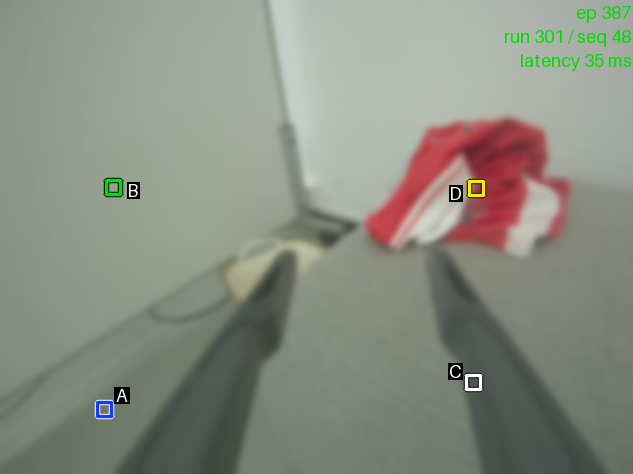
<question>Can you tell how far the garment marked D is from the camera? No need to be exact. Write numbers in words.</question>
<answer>thirty-seven centimetres</answer>
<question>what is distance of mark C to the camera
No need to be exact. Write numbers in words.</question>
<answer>seven centimetres</answer>
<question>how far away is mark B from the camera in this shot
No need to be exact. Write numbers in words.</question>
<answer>sixty-nine centimetres</answer>
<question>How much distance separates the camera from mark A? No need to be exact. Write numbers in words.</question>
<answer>sixty-seven centimetres</answer>
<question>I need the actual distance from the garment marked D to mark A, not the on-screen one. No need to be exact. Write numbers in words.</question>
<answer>eighty-one centimetres</answer>
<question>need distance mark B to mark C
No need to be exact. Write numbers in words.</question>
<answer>seventy-seven centimetres</answer>
